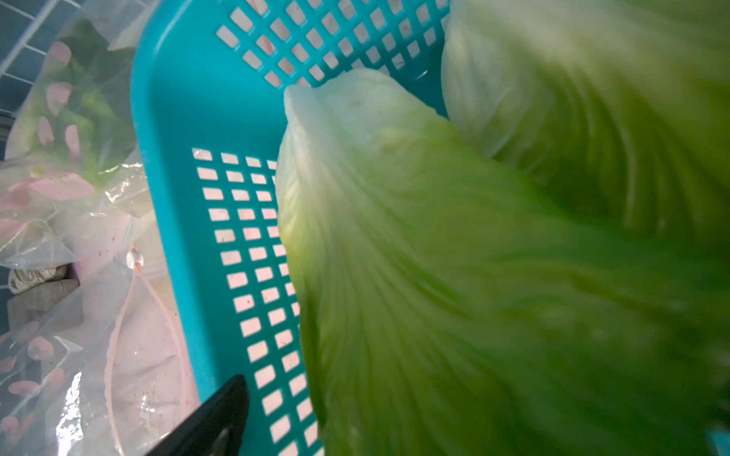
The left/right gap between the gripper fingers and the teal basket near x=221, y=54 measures 70mm to the left.
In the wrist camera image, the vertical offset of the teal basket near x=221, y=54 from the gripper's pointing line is 106mm up.
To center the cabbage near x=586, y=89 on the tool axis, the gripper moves 57mm to the right and 90mm up.
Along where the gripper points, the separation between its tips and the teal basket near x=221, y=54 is 80mm.
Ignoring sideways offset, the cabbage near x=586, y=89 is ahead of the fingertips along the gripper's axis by 15mm.
